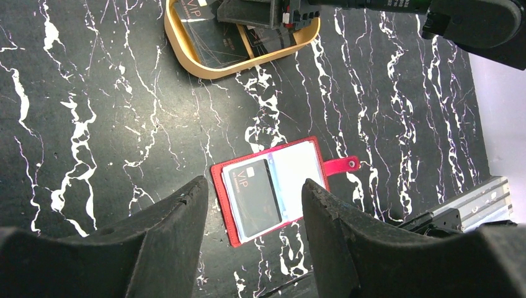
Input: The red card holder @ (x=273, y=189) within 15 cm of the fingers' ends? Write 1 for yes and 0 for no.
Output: 0
